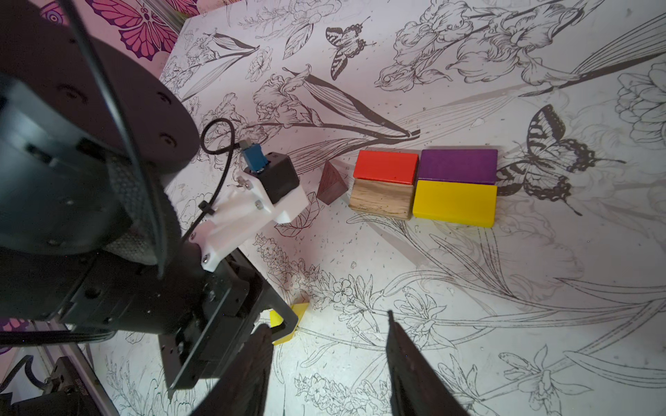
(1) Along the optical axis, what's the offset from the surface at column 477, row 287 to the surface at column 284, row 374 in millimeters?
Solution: approx. 52 millimetres
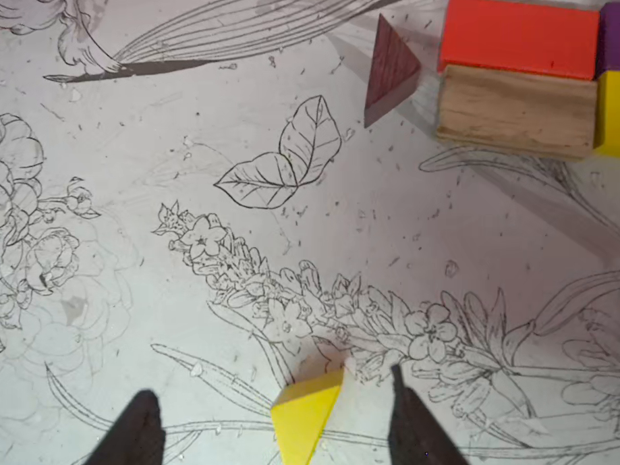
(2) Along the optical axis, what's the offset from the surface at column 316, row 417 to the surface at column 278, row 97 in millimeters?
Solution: approx. 40 millimetres
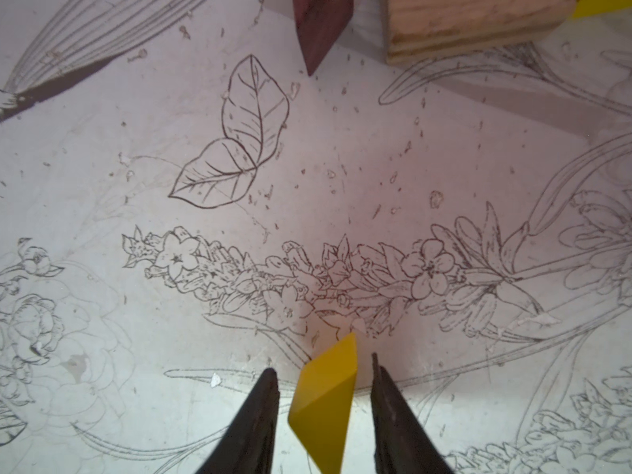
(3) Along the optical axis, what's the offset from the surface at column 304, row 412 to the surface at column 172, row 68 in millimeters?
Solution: approx. 28 millimetres
